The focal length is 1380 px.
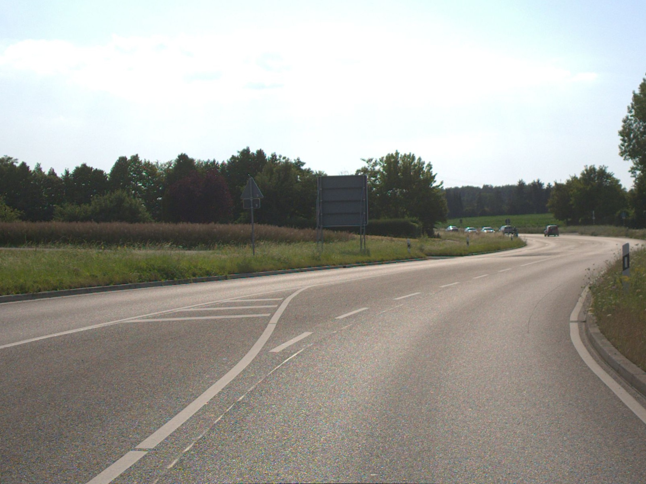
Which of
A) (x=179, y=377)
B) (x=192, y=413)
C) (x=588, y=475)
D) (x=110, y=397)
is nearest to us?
(x=588, y=475)

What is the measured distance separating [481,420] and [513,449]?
148 cm

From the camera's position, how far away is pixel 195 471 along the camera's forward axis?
857 centimetres

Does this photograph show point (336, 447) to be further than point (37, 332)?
No

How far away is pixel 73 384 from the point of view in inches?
510

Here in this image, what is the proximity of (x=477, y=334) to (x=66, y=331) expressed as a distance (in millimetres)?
5722

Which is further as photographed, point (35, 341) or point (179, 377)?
point (35, 341)

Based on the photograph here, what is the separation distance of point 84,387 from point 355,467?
458 centimetres

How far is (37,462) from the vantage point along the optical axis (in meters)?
8.70

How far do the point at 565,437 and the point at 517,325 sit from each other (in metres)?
11.0

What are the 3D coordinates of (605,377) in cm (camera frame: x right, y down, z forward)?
(284, 136, 1392)

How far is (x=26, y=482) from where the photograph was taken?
8.06 m

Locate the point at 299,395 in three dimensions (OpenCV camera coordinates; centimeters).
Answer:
(-21, 137, 1237)

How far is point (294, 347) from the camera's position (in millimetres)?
16954

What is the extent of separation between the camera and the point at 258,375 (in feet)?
45.5

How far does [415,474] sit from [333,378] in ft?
17.1

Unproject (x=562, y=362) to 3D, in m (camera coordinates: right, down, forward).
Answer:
(2.67, 1.34, 15.42)

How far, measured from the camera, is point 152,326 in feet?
67.5

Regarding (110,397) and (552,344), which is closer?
(110,397)

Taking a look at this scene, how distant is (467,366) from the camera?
587 inches

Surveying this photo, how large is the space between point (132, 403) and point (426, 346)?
21.0 ft

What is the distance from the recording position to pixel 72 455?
909 centimetres

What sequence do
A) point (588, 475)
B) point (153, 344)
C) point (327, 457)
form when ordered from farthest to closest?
point (153, 344), point (327, 457), point (588, 475)
